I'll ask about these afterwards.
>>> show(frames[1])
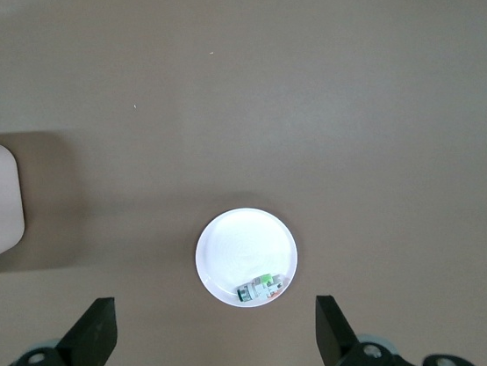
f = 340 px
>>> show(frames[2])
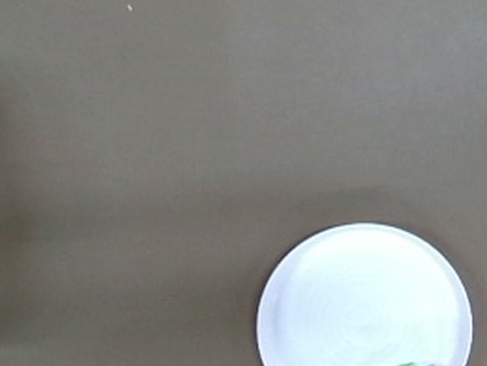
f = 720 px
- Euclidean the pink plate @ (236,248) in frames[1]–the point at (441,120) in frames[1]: 17 in
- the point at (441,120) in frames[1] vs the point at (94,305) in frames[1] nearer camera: the point at (94,305) in frames[1]
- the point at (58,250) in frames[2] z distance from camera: 26 in
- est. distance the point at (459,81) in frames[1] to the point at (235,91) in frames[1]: 16 in
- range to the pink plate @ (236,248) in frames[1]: 25 in
